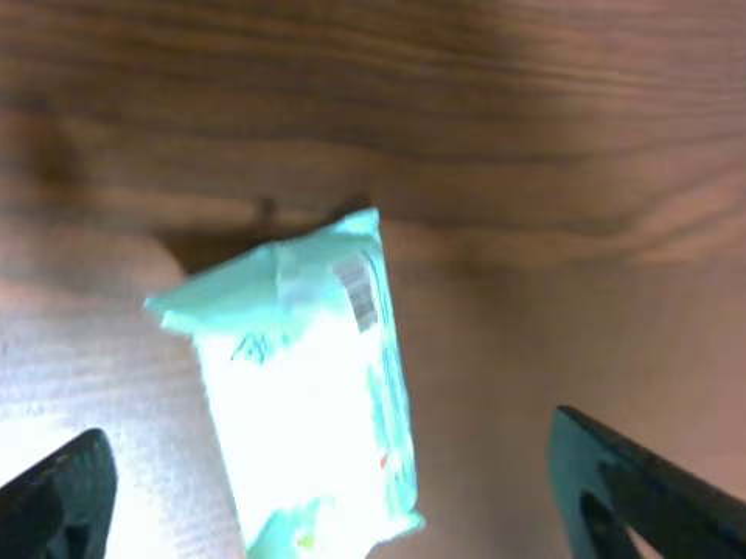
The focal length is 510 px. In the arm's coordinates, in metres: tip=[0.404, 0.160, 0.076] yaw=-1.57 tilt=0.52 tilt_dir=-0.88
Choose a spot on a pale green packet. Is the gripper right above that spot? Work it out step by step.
Pale green packet: at (283, 315)
Where the gripper would land: (215, 352)
Error right in the image ≈ 0.011 m
Error up in the image ≈ 0.019 m
Image right, in the arm's axes = (cos(yaw), sin(yaw)) = (cos(-1.57), sin(-1.57)) = (0.001, -1.000)
Image up, in the arm's axes = (-sin(yaw), cos(yaw)) = (1.000, 0.001)
Move = error right × image right + error up × image up = 0.011 × (0.001, -1.000) + 0.019 × (1.000, 0.001) = (0.019, -0.011) m
Goal = tip + move = (0.404, 0.160) + (0.019, -0.011) = (0.423, 0.149) m
Length of the move = √(0.019² + (-0.011)²) = 0.022 m
Lined up (within 0.02 m)? 0.022 ≥ 0.02, so no
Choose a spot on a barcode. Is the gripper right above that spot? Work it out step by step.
Barcode: at (356, 263)
Where the gripper would land: (215, 352)
Error right in the image ≈ 0.035 m
Error up in the image ≈ 0.033 m
Image right, in the arm's axes = (cos(yaw), sin(yaw)) = (cos(-1.57), sin(-1.57)) = (0.001, -1.000)
Image up, in the arm's axes = (-sin(yaw), cos(yaw)) = (1.000, 0.001)
Move = error right × image right + error up × image up = 0.035 × (0.001, -1.000) + 0.033 × (1.000, 0.001) = (0.033, -0.035) m
Goal = tip + move = (0.404, 0.160) + (0.033, -0.035) = (0.437, 0.125) m
Length of the move = √(0.033² + (-0.035)²) = 0.048 m
Lined up (within 0.02 m)? 0.048 ≥ 0.02, so no
